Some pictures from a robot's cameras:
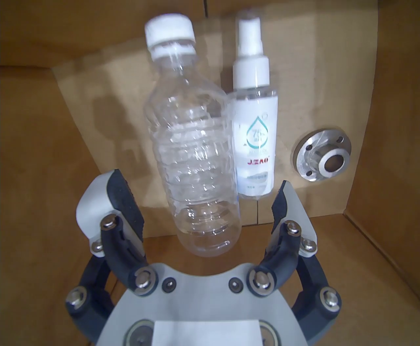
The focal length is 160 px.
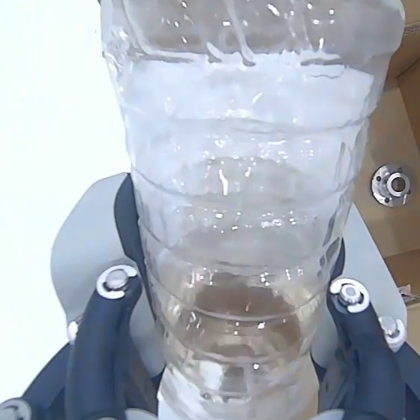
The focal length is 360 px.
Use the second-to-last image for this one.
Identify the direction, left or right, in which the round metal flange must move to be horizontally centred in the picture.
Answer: Left.
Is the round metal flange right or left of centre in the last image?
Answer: Right.
